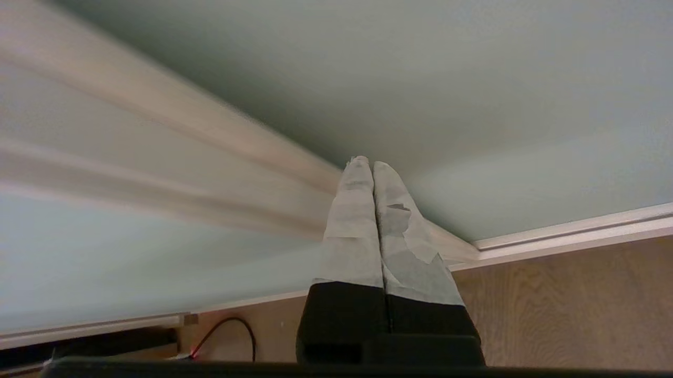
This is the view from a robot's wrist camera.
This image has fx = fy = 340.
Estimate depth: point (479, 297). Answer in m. 0.813 meters.
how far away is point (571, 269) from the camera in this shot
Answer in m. 0.752 meters.
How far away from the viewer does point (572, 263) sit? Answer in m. 0.754 meters.
